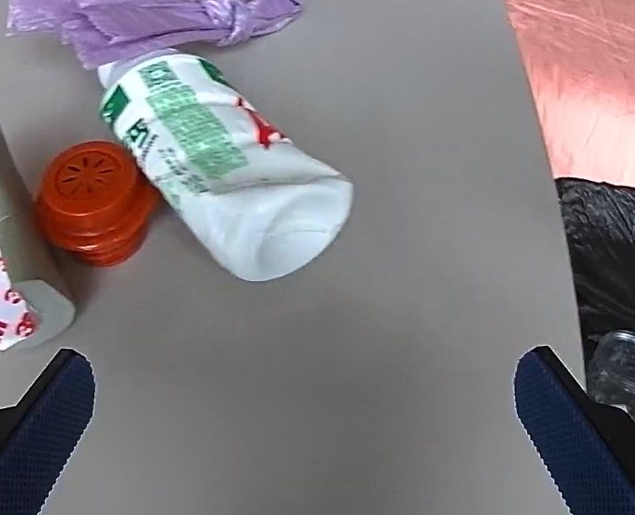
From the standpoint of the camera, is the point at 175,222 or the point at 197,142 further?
the point at 175,222

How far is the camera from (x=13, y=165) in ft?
0.504

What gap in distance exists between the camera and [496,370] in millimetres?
178

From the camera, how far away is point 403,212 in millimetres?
214

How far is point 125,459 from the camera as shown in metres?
0.145

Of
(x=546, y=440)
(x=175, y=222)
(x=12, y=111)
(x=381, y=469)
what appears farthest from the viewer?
(x=12, y=111)

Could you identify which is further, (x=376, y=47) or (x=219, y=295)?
(x=376, y=47)

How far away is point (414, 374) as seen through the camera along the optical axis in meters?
0.174

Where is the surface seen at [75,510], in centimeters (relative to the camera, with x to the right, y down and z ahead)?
(-7.3, 7.9, 13.3)

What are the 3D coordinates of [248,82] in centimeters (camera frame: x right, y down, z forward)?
(-3.5, -8.8, 24.9)

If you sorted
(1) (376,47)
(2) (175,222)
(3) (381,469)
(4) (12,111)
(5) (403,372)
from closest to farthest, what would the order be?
(3) (381,469) → (5) (403,372) → (2) (175,222) → (4) (12,111) → (1) (376,47)

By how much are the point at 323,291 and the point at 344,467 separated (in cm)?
6.4

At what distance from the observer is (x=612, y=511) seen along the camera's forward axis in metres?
0.067

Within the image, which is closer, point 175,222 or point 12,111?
point 175,222

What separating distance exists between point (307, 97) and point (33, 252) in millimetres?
154

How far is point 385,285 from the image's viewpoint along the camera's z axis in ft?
0.632

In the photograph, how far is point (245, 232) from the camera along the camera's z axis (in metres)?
0.155

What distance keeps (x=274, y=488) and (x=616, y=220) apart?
355mm

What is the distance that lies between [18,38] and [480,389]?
0.310 meters

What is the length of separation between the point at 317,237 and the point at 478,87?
156mm

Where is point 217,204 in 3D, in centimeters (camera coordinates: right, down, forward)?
(-3.0, -1.6, 15.2)

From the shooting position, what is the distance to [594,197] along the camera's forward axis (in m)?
0.363
